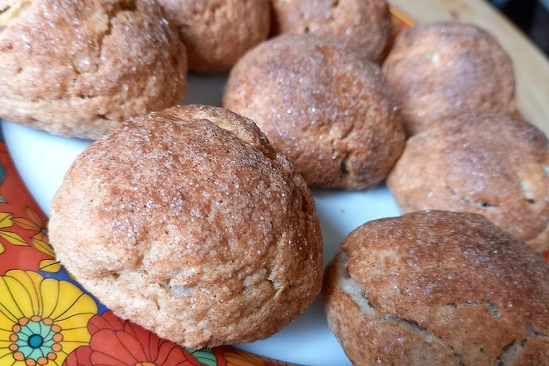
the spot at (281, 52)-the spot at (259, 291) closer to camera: the spot at (259, 291)
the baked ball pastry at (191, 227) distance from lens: 18.7 centimetres
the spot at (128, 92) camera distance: 22.7 centimetres
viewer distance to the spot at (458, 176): 25.1 centimetres
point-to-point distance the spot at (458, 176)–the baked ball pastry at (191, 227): 10.4 centimetres
